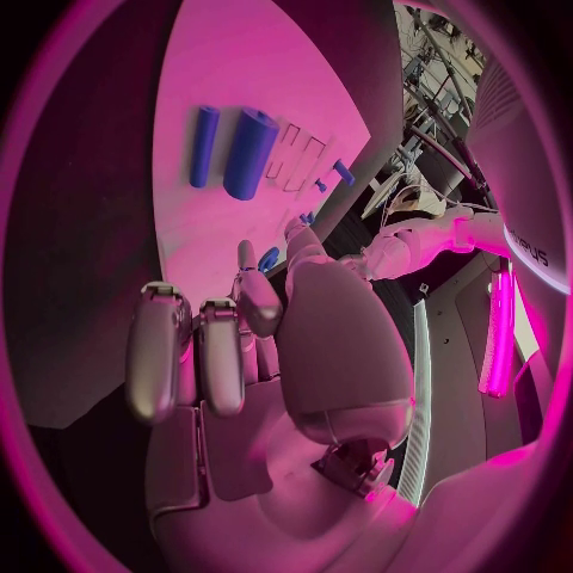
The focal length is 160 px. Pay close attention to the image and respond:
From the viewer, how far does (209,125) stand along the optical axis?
0.256ft

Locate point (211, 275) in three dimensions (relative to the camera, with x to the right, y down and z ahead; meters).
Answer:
(-0.118, -0.014, 0.257)

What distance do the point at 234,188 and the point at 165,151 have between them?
62mm

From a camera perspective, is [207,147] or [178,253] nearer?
[207,147]

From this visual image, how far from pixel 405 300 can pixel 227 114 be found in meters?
2.912

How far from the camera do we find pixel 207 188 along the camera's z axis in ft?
0.431

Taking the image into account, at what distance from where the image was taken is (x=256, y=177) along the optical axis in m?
0.125

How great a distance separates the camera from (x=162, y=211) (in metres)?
0.112

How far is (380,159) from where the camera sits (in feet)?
1.462

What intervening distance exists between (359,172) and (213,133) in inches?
18.56

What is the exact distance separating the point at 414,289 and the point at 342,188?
283.3cm

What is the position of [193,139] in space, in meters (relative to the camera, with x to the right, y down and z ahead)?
(-0.064, -0.086, 0.089)

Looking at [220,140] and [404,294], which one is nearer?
[220,140]

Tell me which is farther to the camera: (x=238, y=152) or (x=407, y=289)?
(x=407, y=289)

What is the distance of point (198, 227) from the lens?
0.526ft

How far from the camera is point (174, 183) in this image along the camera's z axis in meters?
0.103

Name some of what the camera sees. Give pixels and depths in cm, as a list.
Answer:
- bars [247,154]: 10.8 cm

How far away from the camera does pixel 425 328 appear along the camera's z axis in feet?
6.177
